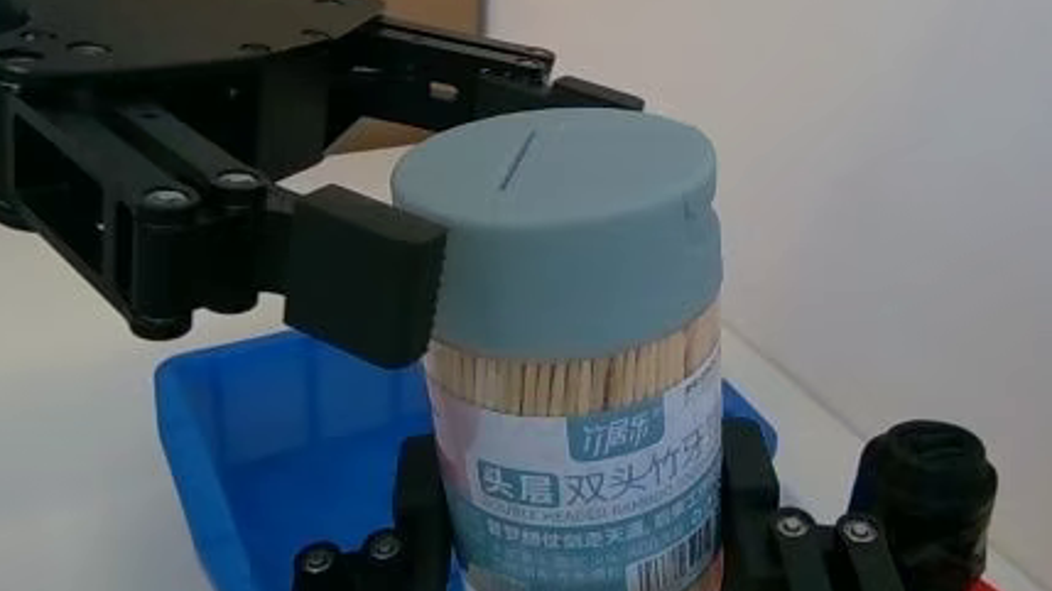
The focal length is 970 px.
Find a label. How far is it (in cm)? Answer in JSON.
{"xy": [582, 516], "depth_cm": 13.1}
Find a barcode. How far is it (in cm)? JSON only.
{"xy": [658, 577], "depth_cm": 13.9}
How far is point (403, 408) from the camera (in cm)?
52.3
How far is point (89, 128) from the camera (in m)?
0.127
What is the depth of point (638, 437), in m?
0.128
